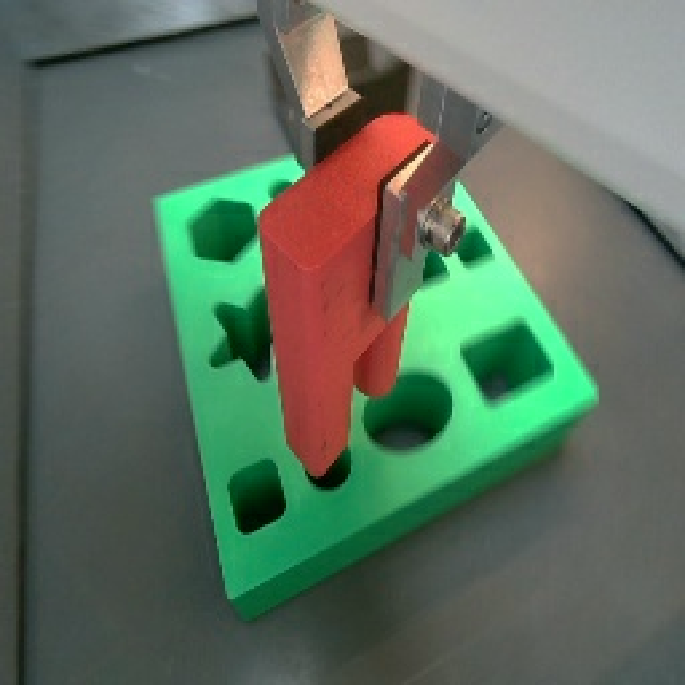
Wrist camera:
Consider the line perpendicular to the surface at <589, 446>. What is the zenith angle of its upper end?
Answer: Roughly 0 degrees.
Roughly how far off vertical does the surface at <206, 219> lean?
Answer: Roughly 4 degrees.
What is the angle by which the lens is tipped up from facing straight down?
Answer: Roughly 36 degrees.
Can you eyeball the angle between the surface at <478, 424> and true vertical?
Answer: Roughly 90 degrees.
